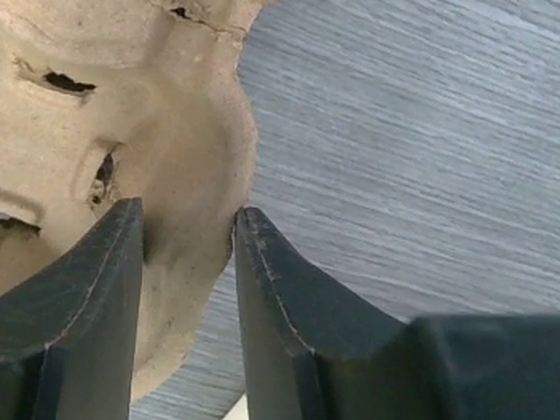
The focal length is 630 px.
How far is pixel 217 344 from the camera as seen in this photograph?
224 millimetres

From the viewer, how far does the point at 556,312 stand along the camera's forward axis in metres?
0.247

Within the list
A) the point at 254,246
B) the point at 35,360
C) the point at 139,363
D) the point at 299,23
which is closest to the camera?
the point at 35,360

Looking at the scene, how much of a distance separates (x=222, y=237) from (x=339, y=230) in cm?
8.5

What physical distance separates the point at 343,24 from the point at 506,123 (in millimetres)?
66

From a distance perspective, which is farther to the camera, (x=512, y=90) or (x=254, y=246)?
(x=512, y=90)

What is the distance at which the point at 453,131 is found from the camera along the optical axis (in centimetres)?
21.2

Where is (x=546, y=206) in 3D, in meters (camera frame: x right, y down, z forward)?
(0.091, -0.002, 0.230)

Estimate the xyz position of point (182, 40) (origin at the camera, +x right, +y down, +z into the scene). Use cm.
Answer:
(-1.9, -3.3, 11.9)

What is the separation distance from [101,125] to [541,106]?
14.6 cm

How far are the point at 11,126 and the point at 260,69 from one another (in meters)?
0.078

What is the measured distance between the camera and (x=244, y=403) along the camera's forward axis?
234 mm

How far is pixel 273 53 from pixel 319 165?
0.040 meters

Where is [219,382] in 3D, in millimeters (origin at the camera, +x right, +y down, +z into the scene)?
(-22, 61, 230)

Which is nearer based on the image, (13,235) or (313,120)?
(13,235)

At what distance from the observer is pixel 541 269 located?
0.239m

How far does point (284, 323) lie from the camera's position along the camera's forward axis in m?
0.081

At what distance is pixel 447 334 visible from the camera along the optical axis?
37 mm

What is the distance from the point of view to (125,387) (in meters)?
0.113

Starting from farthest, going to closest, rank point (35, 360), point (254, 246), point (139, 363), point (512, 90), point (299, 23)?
point (512, 90)
point (299, 23)
point (139, 363)
point (254, 246)
point (35, 360)

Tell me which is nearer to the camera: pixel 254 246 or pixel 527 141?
pixel 254 246

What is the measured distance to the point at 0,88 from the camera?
14.5 cm
